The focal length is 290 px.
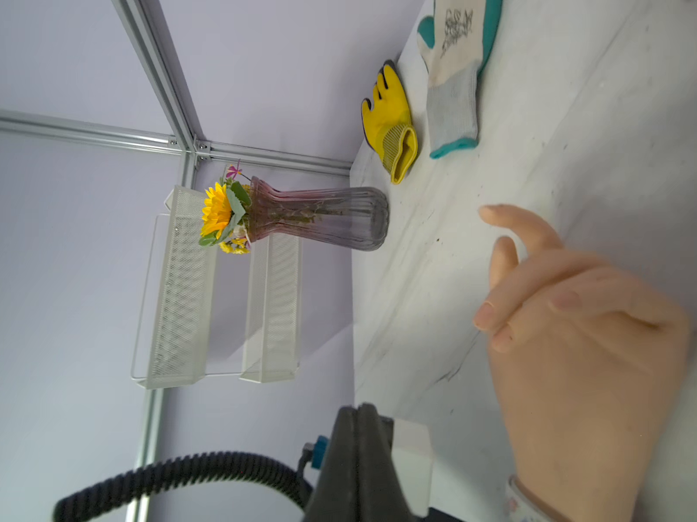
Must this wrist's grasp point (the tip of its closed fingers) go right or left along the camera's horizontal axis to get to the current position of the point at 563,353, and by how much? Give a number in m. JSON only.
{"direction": "right", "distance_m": 0.099}

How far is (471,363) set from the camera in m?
0.26

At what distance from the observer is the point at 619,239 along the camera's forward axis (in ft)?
0.49

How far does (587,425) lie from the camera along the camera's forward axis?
4.97 inches

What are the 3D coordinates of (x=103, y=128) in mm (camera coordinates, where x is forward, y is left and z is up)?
(648, 537, 272)

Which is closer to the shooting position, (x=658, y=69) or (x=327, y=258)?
(x=658, y=69)

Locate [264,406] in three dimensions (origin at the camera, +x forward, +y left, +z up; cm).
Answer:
(64.1, 18.0, -29.3)

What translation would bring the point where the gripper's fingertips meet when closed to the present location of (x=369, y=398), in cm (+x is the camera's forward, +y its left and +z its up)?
(44.3, -3.6, -18.5)

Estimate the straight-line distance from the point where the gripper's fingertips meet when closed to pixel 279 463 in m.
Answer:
0.05

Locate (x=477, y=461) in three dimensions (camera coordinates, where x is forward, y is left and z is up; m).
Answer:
(0.249, -0.110, -0.158)

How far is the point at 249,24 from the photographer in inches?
17.47

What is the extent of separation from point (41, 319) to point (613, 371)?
838mm

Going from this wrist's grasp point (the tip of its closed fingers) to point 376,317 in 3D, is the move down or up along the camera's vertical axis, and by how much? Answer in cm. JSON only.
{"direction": "down", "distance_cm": 4.4}

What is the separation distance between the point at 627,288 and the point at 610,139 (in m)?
0.09

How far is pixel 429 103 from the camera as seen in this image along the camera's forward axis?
1.023 feet

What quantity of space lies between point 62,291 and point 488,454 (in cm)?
77.3

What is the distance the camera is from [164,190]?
0.68 m

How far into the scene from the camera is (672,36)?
0.430 ft

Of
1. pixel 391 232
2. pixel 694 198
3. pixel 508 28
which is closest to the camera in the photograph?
pixel 694 198

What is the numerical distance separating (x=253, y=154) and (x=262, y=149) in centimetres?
2.4

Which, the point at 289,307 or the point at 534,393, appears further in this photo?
the point at 289,307

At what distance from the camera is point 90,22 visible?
0.43 metres

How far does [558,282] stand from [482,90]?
206 mm

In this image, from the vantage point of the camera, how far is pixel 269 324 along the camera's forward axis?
20.70 inches

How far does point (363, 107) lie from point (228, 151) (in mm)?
386

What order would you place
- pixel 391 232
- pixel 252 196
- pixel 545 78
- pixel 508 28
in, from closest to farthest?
pixel 545 78, pixel 508 28, pixel 252 196, pixel 391 232

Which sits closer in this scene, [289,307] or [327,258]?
[289,307]
